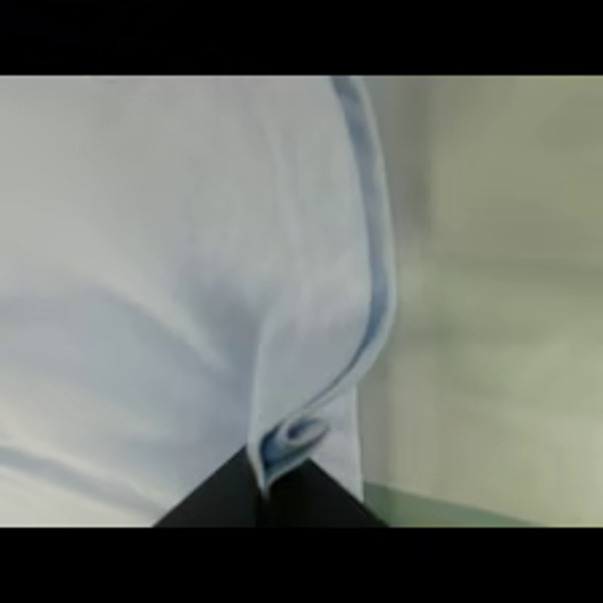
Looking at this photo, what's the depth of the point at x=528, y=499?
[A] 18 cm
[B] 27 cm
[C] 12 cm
[A] 18 cm
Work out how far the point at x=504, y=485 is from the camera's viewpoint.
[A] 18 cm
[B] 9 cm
[A] 18 cm
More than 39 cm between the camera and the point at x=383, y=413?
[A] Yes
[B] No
[B] No
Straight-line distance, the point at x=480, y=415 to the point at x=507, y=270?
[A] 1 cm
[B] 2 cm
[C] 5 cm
[C] 5 cm
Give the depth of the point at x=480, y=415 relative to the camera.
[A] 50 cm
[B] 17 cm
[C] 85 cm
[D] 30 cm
[B] 17 cm
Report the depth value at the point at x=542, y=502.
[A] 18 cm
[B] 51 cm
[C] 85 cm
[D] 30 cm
[A] 18 cm
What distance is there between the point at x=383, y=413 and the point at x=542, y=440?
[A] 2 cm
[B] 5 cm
[B] 5 cm
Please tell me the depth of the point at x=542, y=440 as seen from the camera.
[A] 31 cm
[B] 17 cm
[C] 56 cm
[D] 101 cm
[B] 17 cm
